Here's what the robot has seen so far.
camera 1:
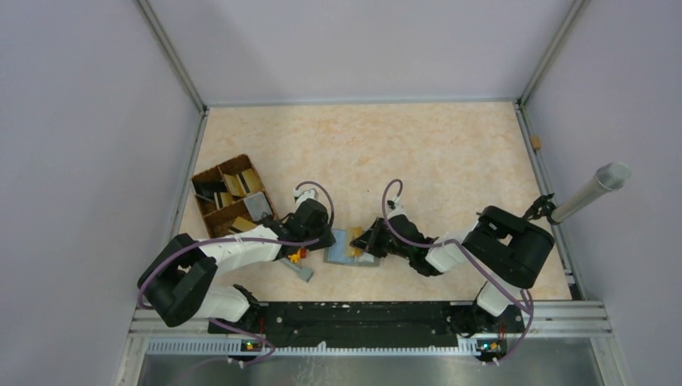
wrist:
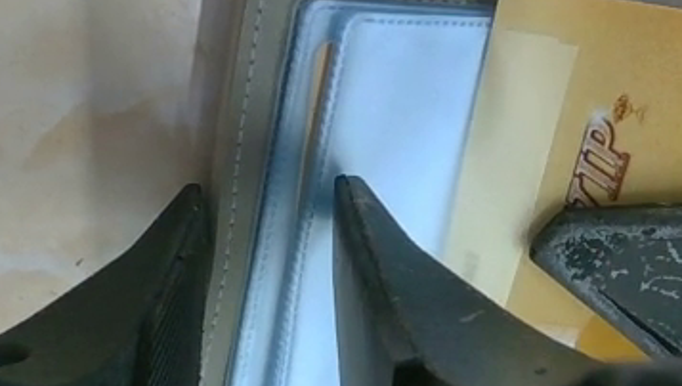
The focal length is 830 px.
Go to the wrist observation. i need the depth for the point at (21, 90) Looks like 0.128 m.
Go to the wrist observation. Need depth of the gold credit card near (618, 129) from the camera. 0.162 m.
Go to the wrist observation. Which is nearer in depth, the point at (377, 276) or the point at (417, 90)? Should be the point at (377, 276).
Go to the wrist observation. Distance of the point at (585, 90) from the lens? I'd estimate 0.160 m.
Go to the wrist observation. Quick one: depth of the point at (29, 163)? 0.134 m or so.
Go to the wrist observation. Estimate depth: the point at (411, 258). 0.108 m.
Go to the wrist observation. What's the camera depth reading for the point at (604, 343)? Estimated at 0.181 m.
